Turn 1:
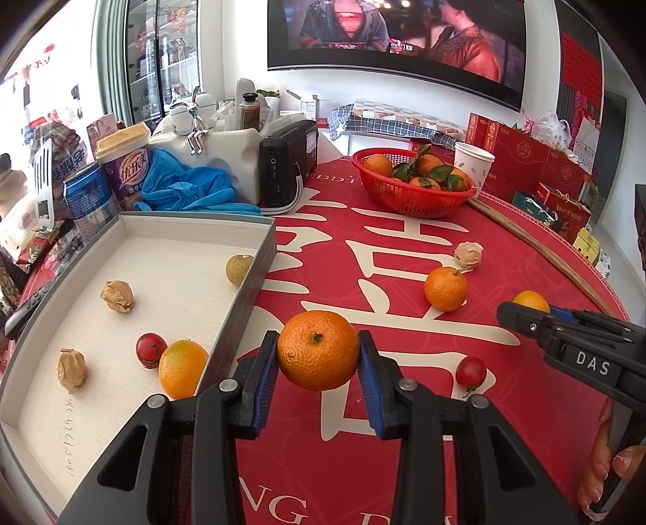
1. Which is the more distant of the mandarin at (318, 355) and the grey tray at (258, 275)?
The grey tray.
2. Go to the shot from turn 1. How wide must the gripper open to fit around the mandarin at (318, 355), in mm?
36 mm.
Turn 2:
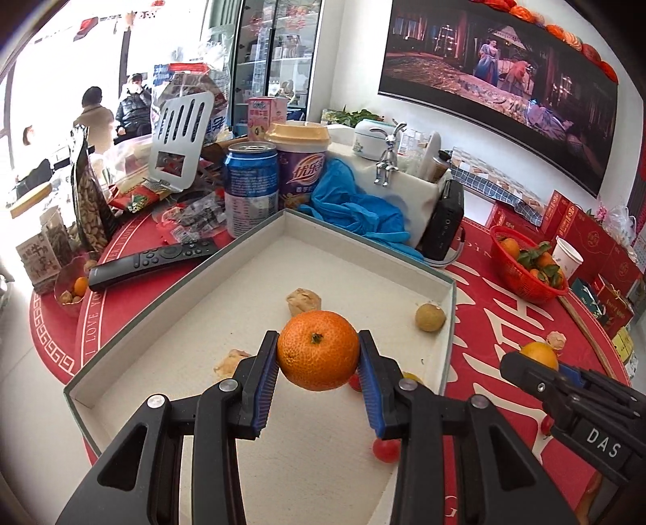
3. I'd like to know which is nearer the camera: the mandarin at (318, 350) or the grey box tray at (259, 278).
The mandarin.
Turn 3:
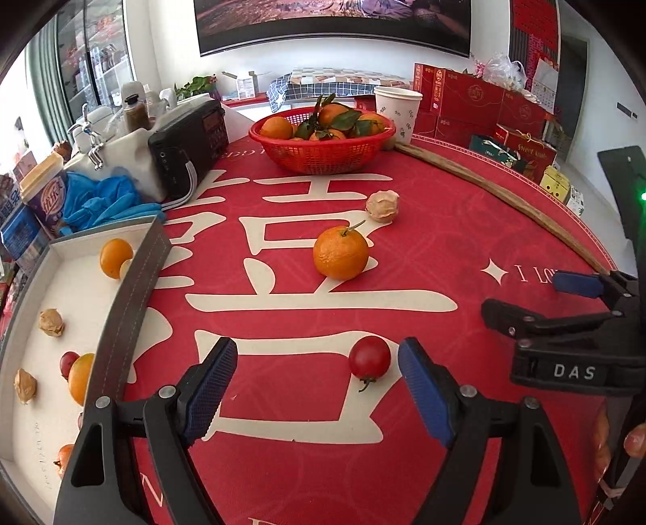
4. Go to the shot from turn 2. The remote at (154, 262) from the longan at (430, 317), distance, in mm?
275 mm.
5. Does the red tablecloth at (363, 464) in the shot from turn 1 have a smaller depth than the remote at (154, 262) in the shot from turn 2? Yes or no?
Yes.
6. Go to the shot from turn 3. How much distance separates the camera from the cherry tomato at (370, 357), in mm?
113 mm.
